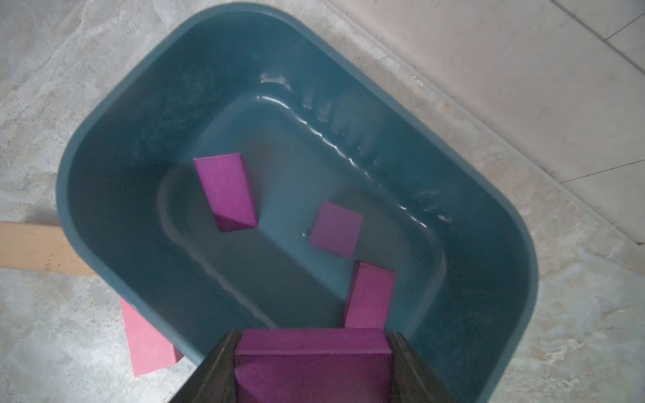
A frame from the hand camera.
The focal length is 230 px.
(1) Reading the scene left to right like a line of text, which comes first, the small block at column 336, row 228 or the wedge?
Solution: the wedge
(2) If the small block at column 336, row 228 tows the wedge behind it, which way is the pair heading in the image, left or right?
Solution: right
(3) Scanning the photo bottom row first and moving up, which gets encountered later, the wedge or the bar?
Solution: the wedge
